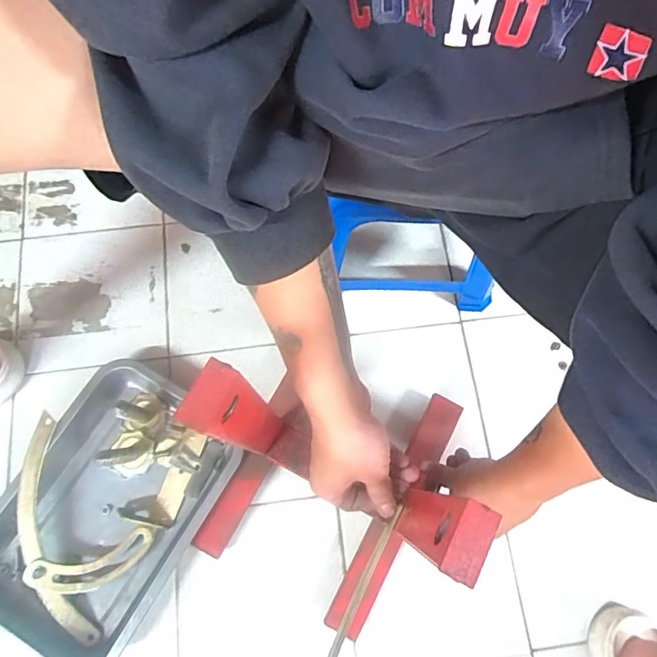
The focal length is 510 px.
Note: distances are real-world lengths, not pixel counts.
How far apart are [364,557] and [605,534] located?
0.357 meters

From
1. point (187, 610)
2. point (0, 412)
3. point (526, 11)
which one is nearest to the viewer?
point (526, 11)

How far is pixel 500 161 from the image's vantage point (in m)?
0.285

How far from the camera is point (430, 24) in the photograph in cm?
21.4

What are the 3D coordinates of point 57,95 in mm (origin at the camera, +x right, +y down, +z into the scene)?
(-151, -130, 282)

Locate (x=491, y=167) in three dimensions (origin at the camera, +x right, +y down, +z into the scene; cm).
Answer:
(9.4, -9.3, 28.9)

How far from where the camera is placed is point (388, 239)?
0.737 metres

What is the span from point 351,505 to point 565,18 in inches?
15.37

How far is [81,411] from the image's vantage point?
63.9 cm

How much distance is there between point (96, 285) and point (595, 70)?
679 mm

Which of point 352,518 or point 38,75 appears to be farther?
point 352,518

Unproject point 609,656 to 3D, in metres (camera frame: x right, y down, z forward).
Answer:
(0.314, 0.366, 0.567)

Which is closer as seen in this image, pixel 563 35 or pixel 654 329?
pixel 563 35

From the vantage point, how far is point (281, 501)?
650 mm

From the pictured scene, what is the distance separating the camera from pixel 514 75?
22.1cm

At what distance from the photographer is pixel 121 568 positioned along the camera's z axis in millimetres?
605

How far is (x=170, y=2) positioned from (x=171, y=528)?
58.1 centimetres

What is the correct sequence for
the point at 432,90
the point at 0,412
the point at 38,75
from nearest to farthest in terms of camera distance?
the point at 432,90
the point at 38,75
the point at 0,412

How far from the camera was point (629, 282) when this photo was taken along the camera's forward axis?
9.67 inches

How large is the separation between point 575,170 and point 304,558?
54.3cm

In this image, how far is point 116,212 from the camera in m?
0.750

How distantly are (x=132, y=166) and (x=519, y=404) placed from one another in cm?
59.0
